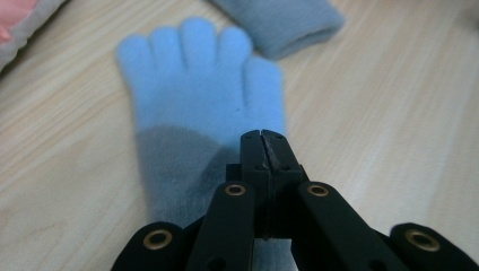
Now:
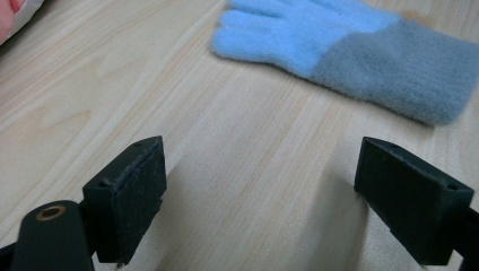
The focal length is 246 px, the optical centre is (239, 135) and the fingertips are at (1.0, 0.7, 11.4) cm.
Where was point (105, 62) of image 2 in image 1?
[90, 148]
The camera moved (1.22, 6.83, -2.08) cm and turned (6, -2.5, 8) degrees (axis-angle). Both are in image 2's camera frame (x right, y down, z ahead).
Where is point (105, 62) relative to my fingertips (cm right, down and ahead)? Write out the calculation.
Match in image 1: (90, 148)
Lens distortion: small
Without the rotation = (90, 148) rotated by (-6, 2.5, -8) degrees = (107, 193)
Disparity in y = 193 - 62 = 131 px
Pixels from centre = 193 - 135 = 58 px
Depth = (focal length * move down - pixels from centre * move ahead) / disparity = (246 * 6.83 - 58 * (-2.08)) / 131 = (1680.18 - (-120.64)) / 131 = 1800.82 / 131 = 13.7 cm
Right of the camera = (x - centre x) * depth / focal length = (105 - 239) * 13.7 / 246 = -7.5 cm
Down from the camera = (y - centre y) * depth / focal length = (62 - 135) * 13.7 / 246 = -4.1 cm
Offset = (right, down, depth) - fingertips = (-7.5, -4.1, 13.7) - (1.0, 0.7, 11.4) = (-8.5, -4.8, 2.3) cm
Would the fingertips close on that exact spot? no
